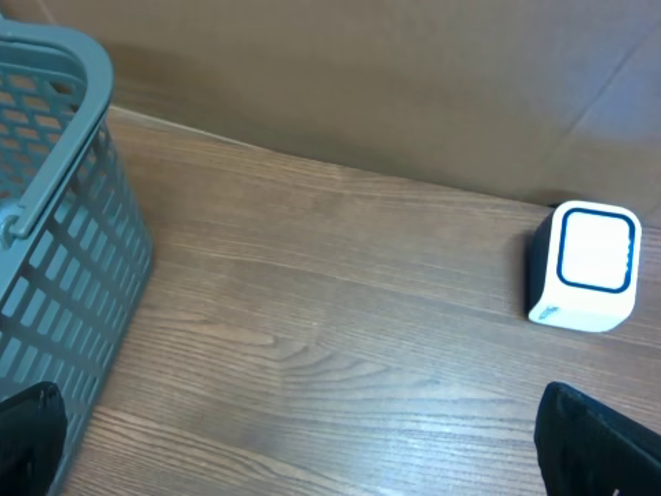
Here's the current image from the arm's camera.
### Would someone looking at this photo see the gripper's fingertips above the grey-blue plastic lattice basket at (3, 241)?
No.

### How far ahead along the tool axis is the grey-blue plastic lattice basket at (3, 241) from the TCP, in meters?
Approximately 0.178 meters.

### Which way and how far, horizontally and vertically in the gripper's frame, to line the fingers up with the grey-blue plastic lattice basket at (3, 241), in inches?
To line the gripper up with the grey-blue plastic lattice basket at (3, 241) in its own frame, it should move 7.1 inches left and 1.8 inches down.

